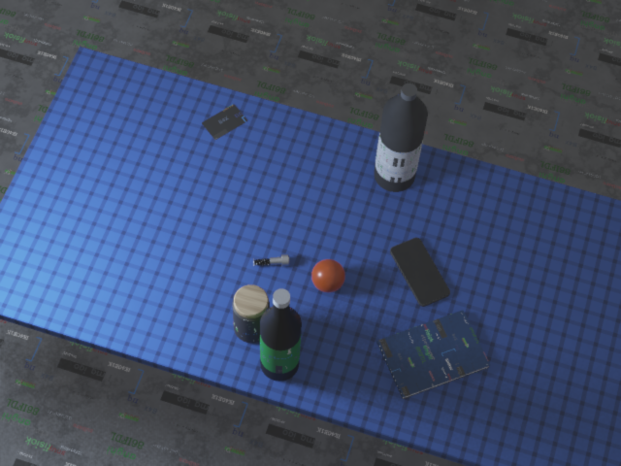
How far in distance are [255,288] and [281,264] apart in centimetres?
17.5

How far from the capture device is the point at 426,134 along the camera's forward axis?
3.679 m

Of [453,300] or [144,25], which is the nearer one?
[453,300]

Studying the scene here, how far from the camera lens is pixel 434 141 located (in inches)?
144.46

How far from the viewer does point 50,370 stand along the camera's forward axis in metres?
3.299

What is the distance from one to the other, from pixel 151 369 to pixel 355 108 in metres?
0.985

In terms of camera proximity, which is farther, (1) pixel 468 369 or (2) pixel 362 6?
(2) pixel 362 6

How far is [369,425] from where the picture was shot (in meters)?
2.434

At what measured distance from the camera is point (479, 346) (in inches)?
98.70

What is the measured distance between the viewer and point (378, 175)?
104.67 inches

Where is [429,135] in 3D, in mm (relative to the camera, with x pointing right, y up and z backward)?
(342, 281, -3678)

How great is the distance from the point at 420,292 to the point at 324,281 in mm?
201

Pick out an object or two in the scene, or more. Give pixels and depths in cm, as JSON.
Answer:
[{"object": "bottle", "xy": [400, 140], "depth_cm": 250.4}]

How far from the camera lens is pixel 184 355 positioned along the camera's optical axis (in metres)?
2.490

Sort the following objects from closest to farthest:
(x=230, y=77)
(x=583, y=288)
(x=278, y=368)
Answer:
(x=278, y=368)
(x=583, y=288)
(x=230, y=77)

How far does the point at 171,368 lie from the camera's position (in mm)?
2480

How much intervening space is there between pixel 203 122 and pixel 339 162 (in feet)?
1.004

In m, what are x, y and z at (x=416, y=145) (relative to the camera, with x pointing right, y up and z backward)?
(0.211, 0.174, -2.536)
